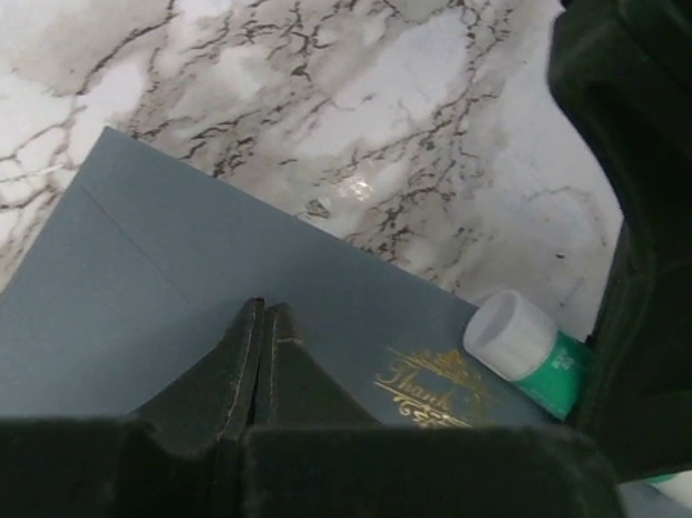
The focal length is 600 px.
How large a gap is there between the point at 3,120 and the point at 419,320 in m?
0.121

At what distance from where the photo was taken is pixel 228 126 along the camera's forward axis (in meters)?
0.165

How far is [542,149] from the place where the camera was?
0.195 metres

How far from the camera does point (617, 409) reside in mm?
141

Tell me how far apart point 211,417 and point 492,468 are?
52 mm

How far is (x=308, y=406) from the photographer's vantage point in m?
0.084

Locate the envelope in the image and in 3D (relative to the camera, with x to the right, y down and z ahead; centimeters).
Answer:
(153, 271), at (-4.9, 0.3, 14.8)

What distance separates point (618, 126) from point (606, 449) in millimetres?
96

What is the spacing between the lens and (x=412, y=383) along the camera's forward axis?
0.160 m

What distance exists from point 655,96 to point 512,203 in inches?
4.43

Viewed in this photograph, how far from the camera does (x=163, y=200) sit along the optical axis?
15.4cm

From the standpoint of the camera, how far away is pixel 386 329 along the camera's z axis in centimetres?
16.2

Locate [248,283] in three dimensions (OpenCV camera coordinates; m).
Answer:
(-0.025, 0.006, 0.155)

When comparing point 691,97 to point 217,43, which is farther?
point 217,43

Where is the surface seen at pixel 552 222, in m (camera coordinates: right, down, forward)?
(0.063, -0.011, 0.189)

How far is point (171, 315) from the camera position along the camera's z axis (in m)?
0.146

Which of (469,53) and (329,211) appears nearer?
(329,211)

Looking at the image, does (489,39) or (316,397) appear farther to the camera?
(489,39)
